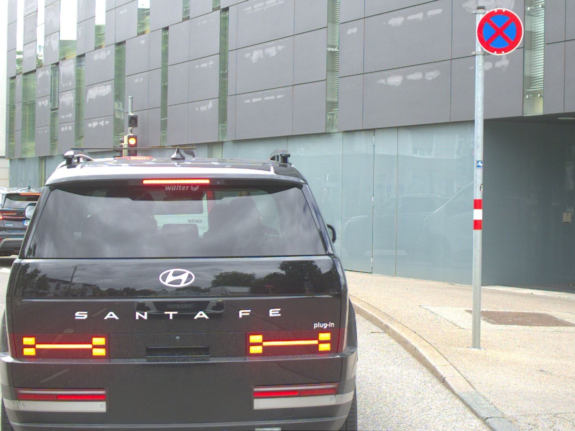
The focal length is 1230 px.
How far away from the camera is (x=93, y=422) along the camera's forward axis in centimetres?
575

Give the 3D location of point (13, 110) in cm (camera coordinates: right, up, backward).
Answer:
(-1232, 471, -5530)

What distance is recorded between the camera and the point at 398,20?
2288 cm

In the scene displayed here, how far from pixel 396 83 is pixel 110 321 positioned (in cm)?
1774

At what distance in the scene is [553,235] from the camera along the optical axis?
21.2 meters

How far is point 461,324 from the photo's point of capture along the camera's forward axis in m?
13.4

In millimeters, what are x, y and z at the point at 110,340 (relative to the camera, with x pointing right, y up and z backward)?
(-823, -577, -5720)

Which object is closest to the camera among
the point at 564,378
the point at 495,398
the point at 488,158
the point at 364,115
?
the point at 495,398

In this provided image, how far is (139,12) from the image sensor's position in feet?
118

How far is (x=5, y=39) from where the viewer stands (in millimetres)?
55118

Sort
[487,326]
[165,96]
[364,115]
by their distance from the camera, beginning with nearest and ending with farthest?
[487,326] < [364,115] < [165,96]

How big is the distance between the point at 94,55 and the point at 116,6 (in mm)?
3129

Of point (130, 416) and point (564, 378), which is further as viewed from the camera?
point (564, 378)

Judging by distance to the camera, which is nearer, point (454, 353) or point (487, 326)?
point (454, 353)

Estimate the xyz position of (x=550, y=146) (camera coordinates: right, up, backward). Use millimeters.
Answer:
(4496, 1184, -21162)

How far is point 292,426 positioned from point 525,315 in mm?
9486

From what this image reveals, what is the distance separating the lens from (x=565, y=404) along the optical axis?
877 centimetres

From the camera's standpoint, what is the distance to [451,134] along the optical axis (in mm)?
21531

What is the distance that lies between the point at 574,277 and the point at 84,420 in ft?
55.2

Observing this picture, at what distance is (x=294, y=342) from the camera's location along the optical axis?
232 inches

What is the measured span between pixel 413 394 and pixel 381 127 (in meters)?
14.4

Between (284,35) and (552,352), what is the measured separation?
55.5ft

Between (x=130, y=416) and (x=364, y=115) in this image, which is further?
(x=364, y=115)
